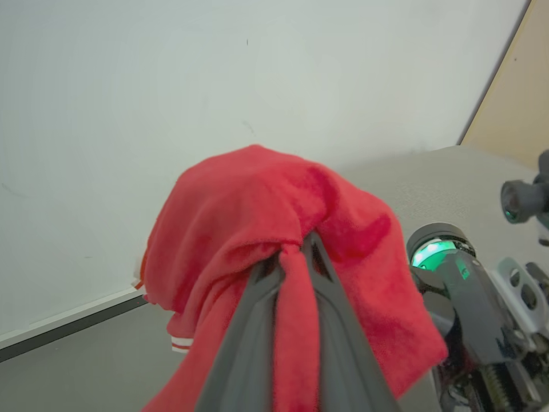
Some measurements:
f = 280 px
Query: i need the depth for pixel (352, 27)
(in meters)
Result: 0.668 m
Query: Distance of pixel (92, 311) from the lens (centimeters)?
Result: 61.1 cm
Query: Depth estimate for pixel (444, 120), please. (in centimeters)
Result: 120.4 cm
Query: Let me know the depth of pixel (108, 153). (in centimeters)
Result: 48.4 cm
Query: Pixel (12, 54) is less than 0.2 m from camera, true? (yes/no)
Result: No
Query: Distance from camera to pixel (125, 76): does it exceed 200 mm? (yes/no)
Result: Yes
